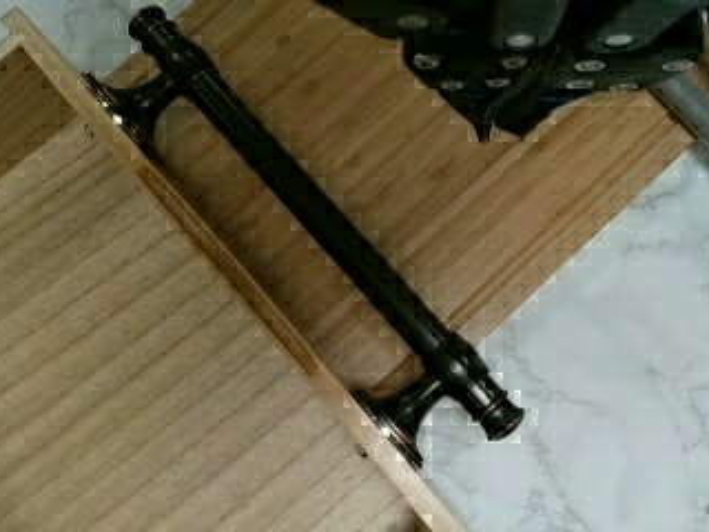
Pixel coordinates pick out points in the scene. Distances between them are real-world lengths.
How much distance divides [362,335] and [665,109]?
0.24 m

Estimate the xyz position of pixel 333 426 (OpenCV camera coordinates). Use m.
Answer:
(-0.013, 0.097, 0.415)

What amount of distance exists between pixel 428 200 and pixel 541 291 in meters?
0.09

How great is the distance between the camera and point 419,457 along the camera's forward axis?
338 millimetres

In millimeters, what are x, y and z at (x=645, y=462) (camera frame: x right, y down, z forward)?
(176, 119, 414)

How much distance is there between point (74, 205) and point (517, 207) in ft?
0.94

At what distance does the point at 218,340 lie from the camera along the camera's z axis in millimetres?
428

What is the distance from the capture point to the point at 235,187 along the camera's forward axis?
1.454 feet

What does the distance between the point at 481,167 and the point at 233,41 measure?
0.19 m

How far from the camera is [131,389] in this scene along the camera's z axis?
42.4cm

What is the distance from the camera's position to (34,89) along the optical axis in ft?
1.33

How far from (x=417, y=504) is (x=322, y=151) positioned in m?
0.23

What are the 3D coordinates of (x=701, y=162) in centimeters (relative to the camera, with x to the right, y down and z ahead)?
(22.5, -6.7, 44.3)

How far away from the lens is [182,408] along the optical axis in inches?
16.54

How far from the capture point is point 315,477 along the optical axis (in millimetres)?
410

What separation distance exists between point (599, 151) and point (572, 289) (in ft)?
0.29

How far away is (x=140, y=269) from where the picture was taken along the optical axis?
0.44 m

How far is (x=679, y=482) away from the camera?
411 mm
